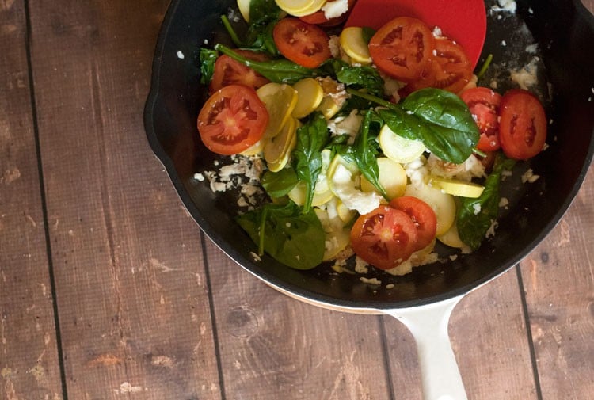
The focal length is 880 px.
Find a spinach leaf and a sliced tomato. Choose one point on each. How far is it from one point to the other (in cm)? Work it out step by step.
Spinach leaf: pixel (432, 121), depth ≈ 52.6 cm
Sliced tomato: pixel (232, 120), depth ≈ 54.6 cm
Offset in the image plane ≈ 12.1 cm
Depth offset = 54.6 - 52.6 = 2.0 cm
Distance = √(offset in the image plane² + depth offset²) = √(12.1² + 2.0²) = 12.3 cm
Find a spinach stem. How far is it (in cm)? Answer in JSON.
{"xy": [371, 97], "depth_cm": 53.7}
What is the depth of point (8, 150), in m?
0.591
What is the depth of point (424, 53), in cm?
54.4
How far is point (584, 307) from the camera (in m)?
0.582
